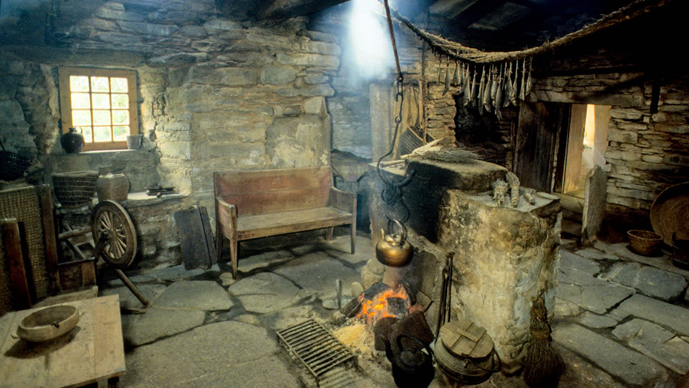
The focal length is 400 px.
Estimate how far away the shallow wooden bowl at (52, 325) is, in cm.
203.3
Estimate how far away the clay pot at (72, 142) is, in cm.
473.8
